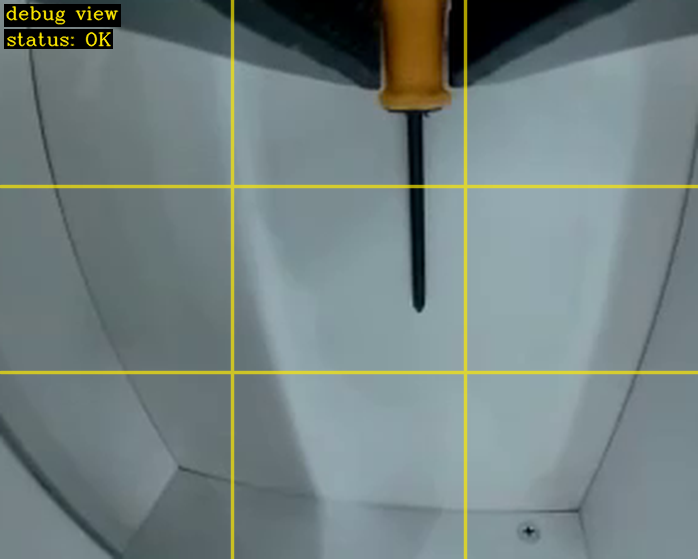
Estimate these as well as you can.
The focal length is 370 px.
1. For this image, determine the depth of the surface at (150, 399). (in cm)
22.4 centimeters
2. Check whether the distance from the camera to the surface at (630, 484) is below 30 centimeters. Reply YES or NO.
YES
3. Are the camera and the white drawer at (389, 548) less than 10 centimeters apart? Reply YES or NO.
NO
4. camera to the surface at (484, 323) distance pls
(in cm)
14.2 centimeters
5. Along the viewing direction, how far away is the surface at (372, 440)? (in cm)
18.9 centimeters
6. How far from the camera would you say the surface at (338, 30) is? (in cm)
8.2 centimeters
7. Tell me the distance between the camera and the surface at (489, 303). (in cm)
13.7 centimeters
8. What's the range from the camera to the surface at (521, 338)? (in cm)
14.1 centimeters
